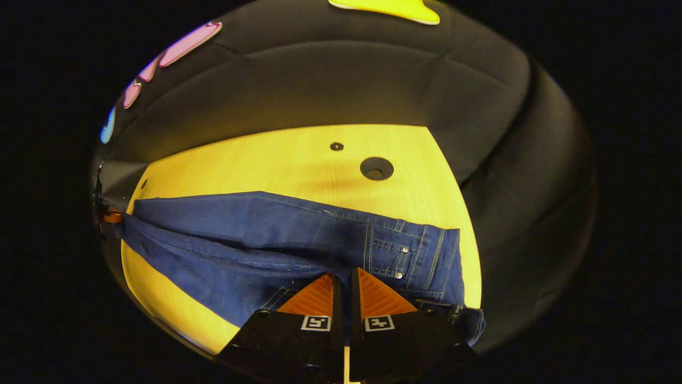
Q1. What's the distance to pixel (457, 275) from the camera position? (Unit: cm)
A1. 15.0 centimetres

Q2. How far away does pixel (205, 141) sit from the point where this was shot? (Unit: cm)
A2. 32.8 centimetres

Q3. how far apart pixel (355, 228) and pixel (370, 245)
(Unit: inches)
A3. 1.2 inches

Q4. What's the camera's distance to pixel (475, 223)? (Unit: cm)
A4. 47.7 centimetres

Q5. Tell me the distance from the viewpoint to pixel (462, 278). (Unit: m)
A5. 0.148 metres

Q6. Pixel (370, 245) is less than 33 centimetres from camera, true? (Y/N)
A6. Y

